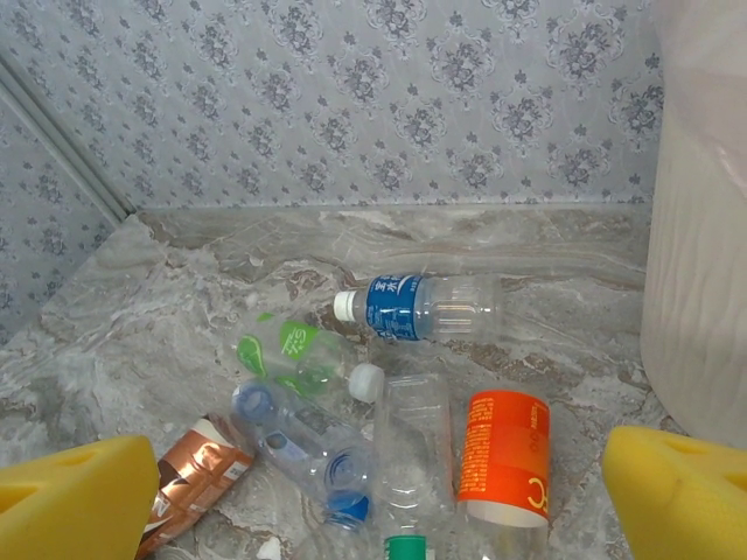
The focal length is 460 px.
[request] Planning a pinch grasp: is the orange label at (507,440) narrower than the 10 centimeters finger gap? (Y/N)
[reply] Y
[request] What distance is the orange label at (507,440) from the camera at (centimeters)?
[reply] 30.0 centimeters
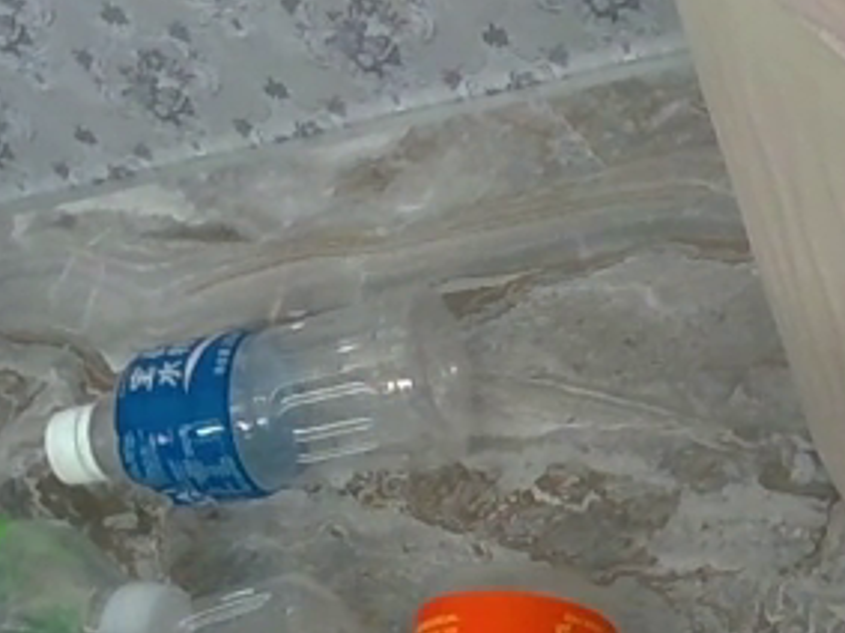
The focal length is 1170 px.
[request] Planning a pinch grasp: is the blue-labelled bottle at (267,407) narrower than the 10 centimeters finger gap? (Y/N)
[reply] Y
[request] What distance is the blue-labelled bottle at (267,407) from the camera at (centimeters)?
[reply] 40.3 centimeters
